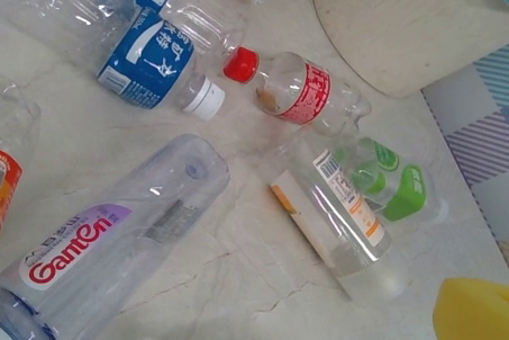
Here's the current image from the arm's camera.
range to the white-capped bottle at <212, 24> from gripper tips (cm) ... 29.0
